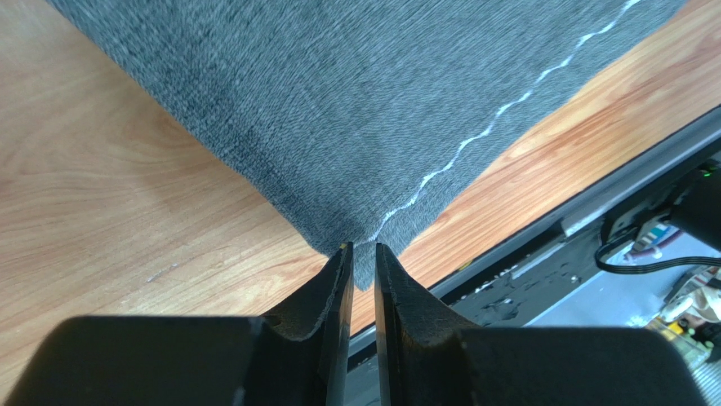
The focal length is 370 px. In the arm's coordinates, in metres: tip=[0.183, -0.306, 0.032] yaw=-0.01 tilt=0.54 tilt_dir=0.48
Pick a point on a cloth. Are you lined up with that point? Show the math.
Cloth: at (359, 100)
Where the gripper would land: (344, 228)
Offset right in the image: about 0.007 m
Offset up in the image: about 0.055 m
Image right, in the arm's axes = (cos(yaw), sin(yaw)) = (cos(-0.01), sin(-0.01)) = (1.000, -0.010)
Image up, in the arm's axes = (-sin(yaw), cos(yaw)) = (0.010, 1.000)
Move = offset right * image right + offset up * image up = 0.007 * (1.000, -0.010) + 0.055 * (0.010, 1.000) = (0.008, 0.055) m
Goal = tip + move = (0.183, -0.306) + (0.008, 0.055) = (0.191, -0.251) m
Length of the move = sqrt(0.008^2 + 0.055^2) = 0.056 m
Lined up (within 0.02 m)? 0.056 >= 0.02, so no
